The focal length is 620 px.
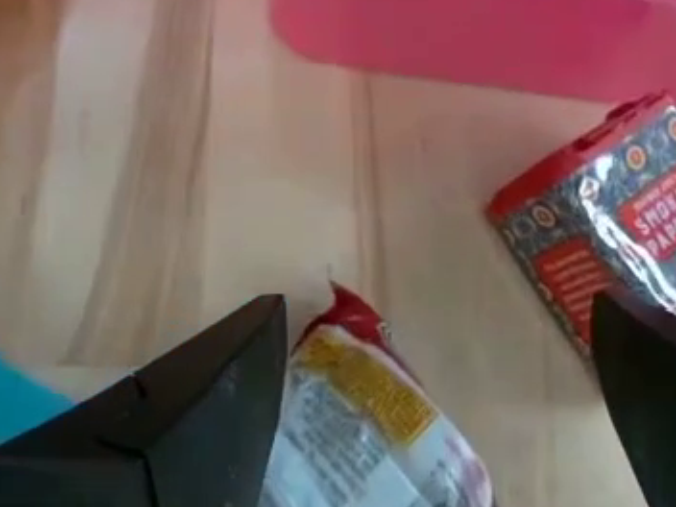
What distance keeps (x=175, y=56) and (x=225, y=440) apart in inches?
6.02

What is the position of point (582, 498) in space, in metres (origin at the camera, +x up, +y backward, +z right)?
(-0.079, -0.198, 0.079)

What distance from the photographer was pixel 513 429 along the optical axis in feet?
0.650

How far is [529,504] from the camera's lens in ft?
0.632

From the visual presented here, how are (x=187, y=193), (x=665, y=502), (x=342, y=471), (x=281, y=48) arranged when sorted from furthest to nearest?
(x=281, y=48) > (x=187, y=193) > (x=342, y=471) > (x=665, y=502)

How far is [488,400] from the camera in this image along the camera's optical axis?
0.651ft

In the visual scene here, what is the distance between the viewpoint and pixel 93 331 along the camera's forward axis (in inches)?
6.76

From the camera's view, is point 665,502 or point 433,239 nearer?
point 665,502

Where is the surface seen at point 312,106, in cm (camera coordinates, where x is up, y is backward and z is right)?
(4.9, -21.0, -0.8)

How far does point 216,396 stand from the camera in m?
0.076

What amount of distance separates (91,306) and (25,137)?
2.03 inches

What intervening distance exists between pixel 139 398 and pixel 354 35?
6.13 inches

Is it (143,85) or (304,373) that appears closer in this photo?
(304,373)

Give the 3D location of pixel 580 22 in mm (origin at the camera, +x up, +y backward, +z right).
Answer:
(74, -190, 77)

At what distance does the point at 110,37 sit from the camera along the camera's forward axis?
0.196 m

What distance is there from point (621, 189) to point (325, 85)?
103 mm

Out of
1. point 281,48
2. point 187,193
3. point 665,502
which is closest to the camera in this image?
point 665,502

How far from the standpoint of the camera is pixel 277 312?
102 mm

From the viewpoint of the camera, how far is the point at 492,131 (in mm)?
229

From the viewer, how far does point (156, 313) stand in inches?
6.99

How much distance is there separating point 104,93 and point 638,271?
16.7cm

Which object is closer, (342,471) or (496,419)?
(342,471)

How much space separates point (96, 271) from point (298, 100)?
0.083 m
